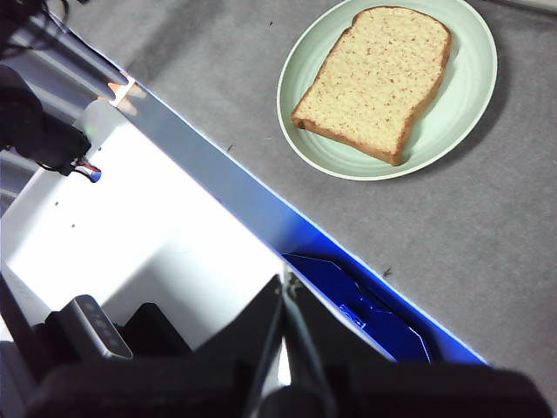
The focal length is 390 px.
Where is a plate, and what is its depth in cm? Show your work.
Position in the image: (459, 104)
Edge pixels: (278, 90), (493, 90)
Size in pixels = 493 - 278 = 215 px
Real size: about 20.0 cm
Distance = focal length * real size / size in pixels = 390 * 20.0 / 215 = 36.3 cm
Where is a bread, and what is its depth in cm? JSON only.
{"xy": [379, 76], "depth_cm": 35.9}
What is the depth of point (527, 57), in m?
0.334
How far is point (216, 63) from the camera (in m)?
0.474
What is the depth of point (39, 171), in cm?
53.8
